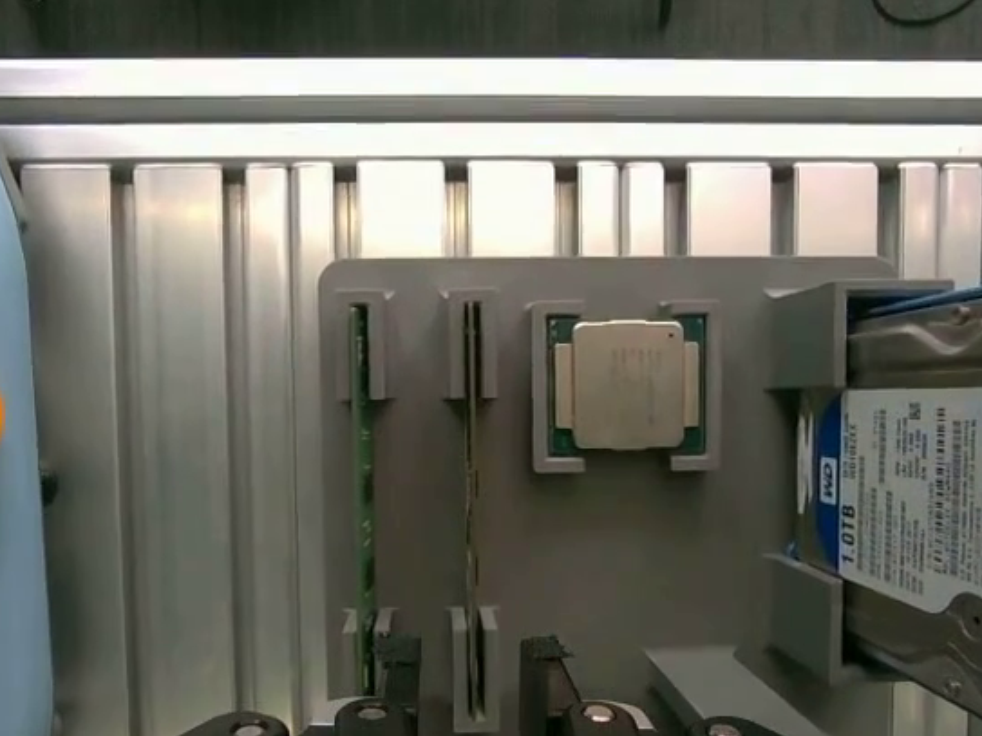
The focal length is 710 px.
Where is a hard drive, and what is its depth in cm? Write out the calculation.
Position in the image: (910, 454)
Endpoints: (908, 302), (908, 677)
Size in pixels = 677 - 302 = 375 px
Physical size ≈ 10.4 cm
Distance from the camera = focal length · physical size / size in pixels = 710 · 10.4 / 375 = 19.7 cm
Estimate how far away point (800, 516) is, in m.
0.248
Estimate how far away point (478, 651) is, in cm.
23.8
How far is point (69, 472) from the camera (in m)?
0.257
